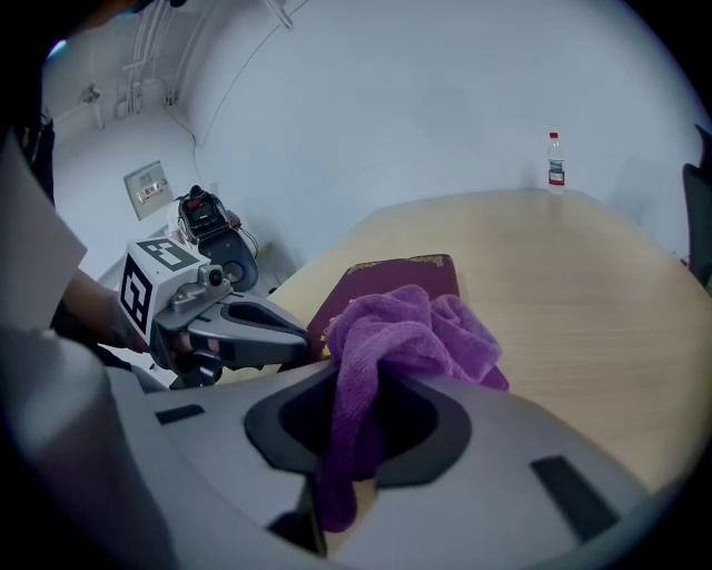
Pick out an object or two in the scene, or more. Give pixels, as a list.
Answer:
- cloth (411, 325)
- small bottle (555, 160)

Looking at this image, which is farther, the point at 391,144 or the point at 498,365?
the point at 391,144

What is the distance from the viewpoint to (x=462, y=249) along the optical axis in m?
0.304

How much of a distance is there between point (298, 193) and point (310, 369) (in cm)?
129.5

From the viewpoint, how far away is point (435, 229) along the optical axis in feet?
1.383

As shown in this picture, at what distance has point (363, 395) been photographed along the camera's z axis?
0.077 m

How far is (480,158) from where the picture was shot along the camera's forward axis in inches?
21.59

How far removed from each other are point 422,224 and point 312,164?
0.872 m

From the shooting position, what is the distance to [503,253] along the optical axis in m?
0.251

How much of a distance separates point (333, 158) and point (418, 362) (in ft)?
3.564

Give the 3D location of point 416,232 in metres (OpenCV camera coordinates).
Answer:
(0.158, -0.134, 0.448)

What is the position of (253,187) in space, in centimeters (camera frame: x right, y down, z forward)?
(-99.4, -85.0, 127.4)

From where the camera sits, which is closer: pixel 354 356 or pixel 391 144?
pixel 354 356

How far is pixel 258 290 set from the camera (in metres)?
1.463

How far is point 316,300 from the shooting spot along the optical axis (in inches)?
12.83

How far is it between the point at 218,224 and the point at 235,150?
784mm

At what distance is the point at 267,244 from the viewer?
165.7cm

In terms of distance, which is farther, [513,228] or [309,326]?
[513,228]
